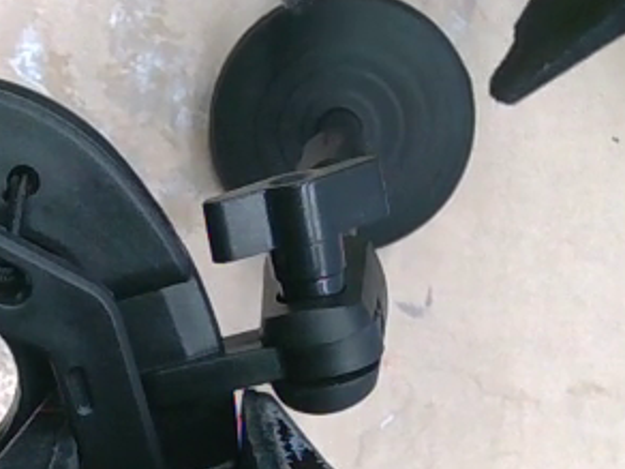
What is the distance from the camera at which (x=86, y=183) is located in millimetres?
119

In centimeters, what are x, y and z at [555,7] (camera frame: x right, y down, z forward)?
(6.2, -5.9, 25.9)

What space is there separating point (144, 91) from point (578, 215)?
0.775 feet

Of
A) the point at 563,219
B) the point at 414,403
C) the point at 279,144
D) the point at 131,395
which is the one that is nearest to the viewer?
the point at 131,395

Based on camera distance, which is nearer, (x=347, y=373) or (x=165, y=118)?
(x=347, y=373)

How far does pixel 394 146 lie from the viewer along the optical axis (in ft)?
1.30

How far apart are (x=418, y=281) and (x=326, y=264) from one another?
0.32m

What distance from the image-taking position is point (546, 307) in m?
0.49

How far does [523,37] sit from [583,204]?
0.25 m

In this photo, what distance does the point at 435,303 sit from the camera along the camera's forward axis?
0.46 m

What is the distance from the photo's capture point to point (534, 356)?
47.8cm

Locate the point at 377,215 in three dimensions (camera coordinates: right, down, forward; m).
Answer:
(0.009, -0.003, 0.144)

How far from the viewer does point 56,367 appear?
111mm

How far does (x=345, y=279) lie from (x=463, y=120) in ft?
0.90

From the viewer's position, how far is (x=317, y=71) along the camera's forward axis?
38.9 centimetres

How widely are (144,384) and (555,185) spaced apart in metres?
0.41

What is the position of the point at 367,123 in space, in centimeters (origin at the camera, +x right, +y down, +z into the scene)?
(2.1, -4.5, 39.2)

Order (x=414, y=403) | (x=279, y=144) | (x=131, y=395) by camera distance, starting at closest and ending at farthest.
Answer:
(x=131, y=395)
(x=279, y=144)
(x=414, y=403)

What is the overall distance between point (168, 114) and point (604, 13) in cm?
21.4

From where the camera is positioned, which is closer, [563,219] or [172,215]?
[172,215]

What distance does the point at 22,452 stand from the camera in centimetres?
10.4

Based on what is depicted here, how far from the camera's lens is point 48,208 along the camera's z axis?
0.12m
